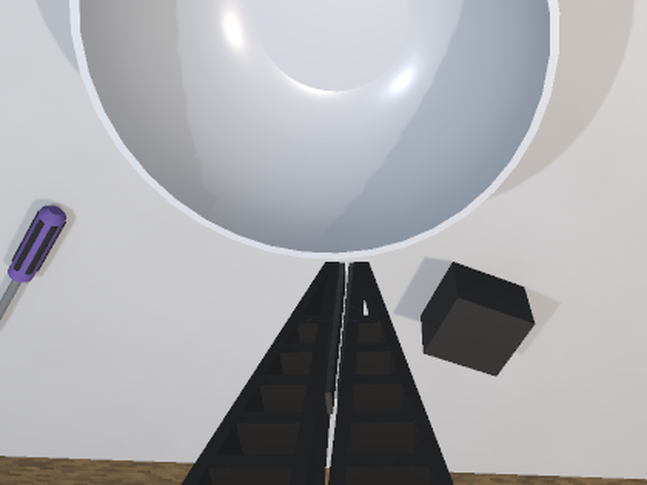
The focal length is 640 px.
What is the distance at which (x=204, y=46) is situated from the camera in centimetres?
26.1

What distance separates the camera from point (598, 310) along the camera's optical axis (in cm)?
33.6

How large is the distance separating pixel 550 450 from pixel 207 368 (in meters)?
0.23

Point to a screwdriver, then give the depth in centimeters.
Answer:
[30,256], 33.0 centimeters

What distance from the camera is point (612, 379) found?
36.5 centimetres

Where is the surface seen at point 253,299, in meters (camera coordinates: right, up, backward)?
(-0.037, -0.031, -0.351)

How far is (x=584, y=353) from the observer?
35.5cm

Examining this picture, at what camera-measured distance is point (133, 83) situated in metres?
0.24

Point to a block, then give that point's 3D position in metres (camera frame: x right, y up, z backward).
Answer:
(475, 319), at (0.075, -0.038, -0.308)

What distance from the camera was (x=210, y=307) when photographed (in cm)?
35.7

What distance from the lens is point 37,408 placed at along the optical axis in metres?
0.41

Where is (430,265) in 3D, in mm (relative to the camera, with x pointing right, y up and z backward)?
(56, -12, -329)

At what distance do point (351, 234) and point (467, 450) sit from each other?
22.0 cm

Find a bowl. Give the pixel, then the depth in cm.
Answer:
(316, 43), 26.5 cm

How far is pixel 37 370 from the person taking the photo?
1.294 feet
